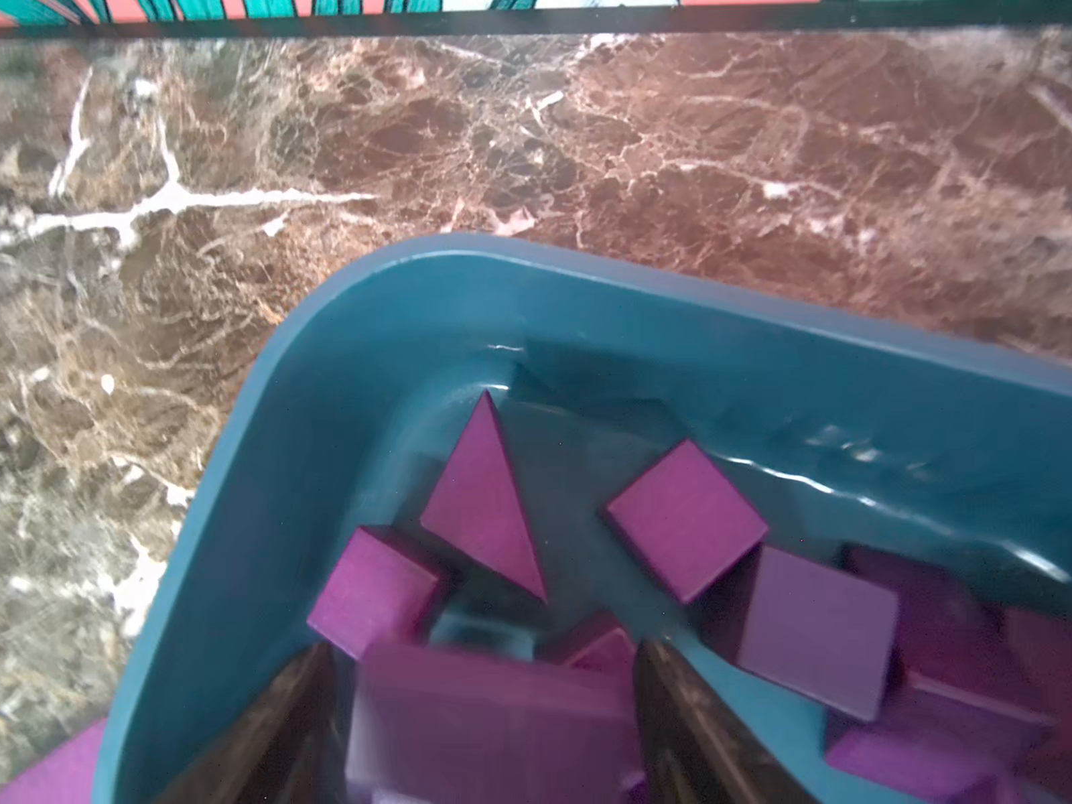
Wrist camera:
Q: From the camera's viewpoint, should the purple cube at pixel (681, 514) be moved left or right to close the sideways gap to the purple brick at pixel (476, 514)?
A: left
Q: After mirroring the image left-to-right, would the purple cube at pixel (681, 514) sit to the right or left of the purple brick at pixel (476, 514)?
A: left
